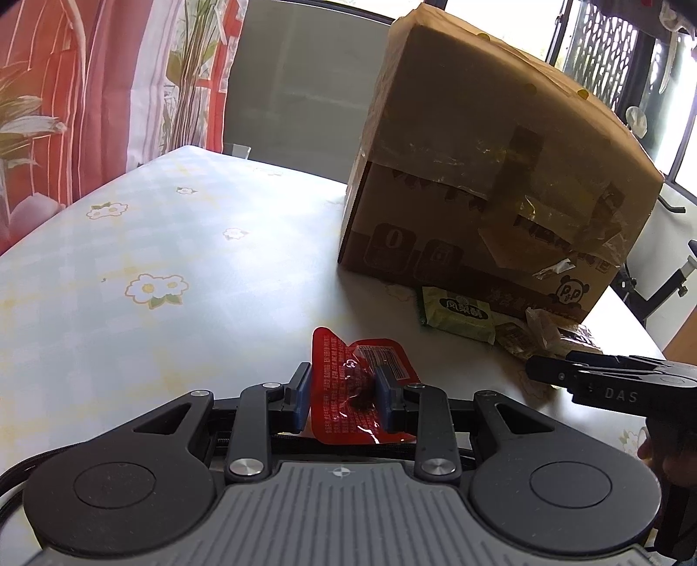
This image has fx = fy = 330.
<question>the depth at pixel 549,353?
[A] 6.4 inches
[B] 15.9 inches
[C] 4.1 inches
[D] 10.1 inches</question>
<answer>[D] 10.1 inches</answer>
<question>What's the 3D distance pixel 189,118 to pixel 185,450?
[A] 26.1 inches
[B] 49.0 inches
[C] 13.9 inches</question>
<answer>[A] 26.1 inches</answer>
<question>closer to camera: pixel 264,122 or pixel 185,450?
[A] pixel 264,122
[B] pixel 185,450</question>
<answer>[B] pixel 185,450</answer>
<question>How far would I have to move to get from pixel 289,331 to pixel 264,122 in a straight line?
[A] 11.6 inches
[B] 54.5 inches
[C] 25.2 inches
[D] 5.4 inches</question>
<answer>[B] 54.5 inches</answer>
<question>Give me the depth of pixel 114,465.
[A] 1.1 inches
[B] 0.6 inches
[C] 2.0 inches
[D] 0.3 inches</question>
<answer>[C] 2.0 inches</answer>
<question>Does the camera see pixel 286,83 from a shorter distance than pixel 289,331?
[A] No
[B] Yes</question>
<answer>[A] No</answer>
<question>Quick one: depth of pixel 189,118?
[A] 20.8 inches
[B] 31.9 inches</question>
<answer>[A] 20.8 inches</answer>
